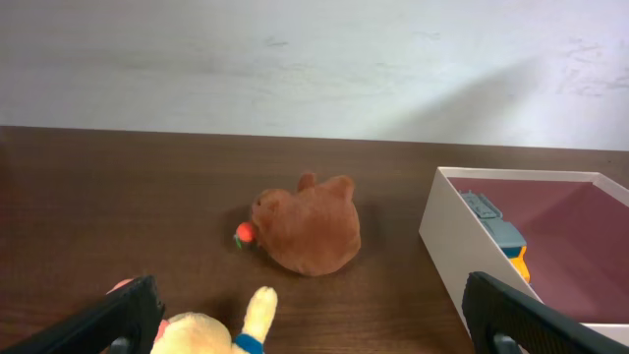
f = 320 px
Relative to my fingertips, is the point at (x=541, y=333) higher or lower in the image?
In the image, the point at (x=541, y=333) appears lower than the fingertips.
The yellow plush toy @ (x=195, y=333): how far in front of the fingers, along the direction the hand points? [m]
It's 0.064 m.
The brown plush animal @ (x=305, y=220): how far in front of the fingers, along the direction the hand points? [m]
It's 0.179 m.
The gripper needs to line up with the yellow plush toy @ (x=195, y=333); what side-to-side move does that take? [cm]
Roughly 7.4 cm to the left.
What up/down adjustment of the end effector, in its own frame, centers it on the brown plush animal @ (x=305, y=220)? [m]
You'd move 0.095 m down.
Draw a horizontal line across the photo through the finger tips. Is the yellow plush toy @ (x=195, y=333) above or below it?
In the photo, the yellow plush toy @ (x=195, y=333) is below the finger tips.
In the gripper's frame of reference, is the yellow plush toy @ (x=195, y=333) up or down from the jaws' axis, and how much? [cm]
You'd move 10.2 cm down.
